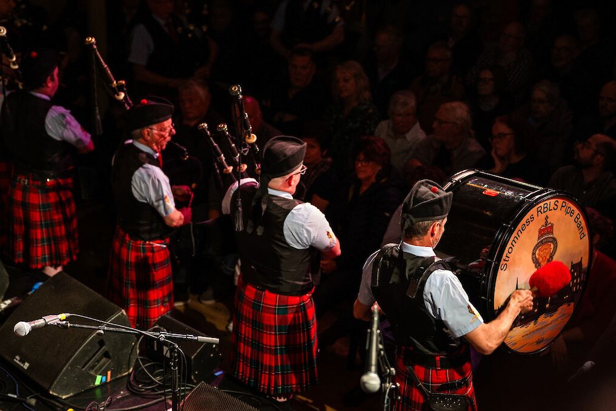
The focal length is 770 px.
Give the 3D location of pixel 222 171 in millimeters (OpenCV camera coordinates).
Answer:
(-499, -197, 4460)

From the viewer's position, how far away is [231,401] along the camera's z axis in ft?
10.3

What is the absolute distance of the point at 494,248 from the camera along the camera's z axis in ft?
9.86

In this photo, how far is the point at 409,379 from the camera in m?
3.16

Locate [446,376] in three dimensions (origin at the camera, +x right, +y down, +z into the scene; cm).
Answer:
(55, 68, 308)

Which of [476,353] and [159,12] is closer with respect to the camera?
[476,353]

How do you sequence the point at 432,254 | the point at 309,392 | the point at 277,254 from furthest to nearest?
1. the point at 309,392
2. the point at 277,254
3. the point at 432,254

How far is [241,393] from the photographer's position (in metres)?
3.80

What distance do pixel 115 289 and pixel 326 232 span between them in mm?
1607

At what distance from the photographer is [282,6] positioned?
6666mm

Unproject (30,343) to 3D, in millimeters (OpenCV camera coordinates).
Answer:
(-1387, 690, 3823)

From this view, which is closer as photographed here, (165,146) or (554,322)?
(554,322)

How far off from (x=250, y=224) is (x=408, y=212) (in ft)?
3.21

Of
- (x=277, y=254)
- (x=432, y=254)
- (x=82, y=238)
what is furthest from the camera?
(x=82, y=238)

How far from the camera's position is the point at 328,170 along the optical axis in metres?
4.86

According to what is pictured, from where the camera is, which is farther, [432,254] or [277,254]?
[277,254]

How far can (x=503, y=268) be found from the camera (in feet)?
9.93

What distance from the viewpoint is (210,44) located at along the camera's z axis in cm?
661

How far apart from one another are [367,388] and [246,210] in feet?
5.91

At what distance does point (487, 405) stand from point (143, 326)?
2018mm

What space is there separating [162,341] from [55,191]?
2700 millimetres

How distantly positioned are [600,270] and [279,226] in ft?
5.18

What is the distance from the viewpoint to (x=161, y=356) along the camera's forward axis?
3915 mm
